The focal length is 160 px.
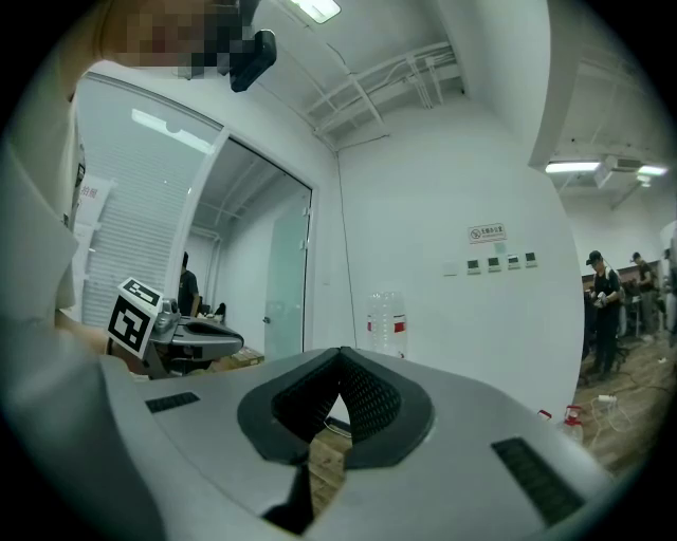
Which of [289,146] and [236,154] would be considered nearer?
[289,146]

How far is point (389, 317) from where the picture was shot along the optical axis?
36.12 inches

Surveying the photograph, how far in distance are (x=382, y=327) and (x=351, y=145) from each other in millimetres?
2044

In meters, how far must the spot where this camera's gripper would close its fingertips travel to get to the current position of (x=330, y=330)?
1.410

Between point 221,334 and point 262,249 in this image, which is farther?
point 262,249

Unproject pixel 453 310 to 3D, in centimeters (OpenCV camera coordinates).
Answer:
(73.3, 25.7, 90.3)

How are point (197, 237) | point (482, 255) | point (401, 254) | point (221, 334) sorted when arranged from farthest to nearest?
point (197, 237)
point (401, 254)
point (482, 255)
point (221, 334)

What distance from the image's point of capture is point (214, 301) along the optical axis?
11.202ft

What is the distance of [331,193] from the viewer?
1.661 metres

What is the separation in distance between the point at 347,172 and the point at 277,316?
177.8cm

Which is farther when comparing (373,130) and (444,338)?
(373,130)

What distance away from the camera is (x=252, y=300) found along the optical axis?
2314mm

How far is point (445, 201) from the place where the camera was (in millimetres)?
1018

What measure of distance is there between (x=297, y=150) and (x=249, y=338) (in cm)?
267.1

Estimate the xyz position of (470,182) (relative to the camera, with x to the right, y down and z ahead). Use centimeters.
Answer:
(97.0, -66.3, 91.4)

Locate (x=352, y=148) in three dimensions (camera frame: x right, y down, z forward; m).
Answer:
(0.151, -1.486, 1.668)

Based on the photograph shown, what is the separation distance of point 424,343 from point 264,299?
1.916 metres

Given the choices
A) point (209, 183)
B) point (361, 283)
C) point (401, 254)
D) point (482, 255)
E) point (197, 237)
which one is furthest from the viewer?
point (197, 237)

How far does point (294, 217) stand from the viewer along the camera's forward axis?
168.8 centimetres

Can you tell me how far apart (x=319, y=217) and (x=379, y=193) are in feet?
1.952

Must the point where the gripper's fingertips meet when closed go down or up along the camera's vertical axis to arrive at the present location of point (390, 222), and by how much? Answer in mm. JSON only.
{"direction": "up", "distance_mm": 452}

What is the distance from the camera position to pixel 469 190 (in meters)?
0.918

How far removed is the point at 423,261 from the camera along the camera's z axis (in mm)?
1067

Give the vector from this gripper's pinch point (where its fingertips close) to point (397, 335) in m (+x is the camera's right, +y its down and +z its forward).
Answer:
(0.348, 0.336, 0.789)

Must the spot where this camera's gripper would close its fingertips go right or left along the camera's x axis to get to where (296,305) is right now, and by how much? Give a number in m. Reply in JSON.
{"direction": "left", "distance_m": 0.374}

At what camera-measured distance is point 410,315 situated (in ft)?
3.472

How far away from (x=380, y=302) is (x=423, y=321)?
36.4cm
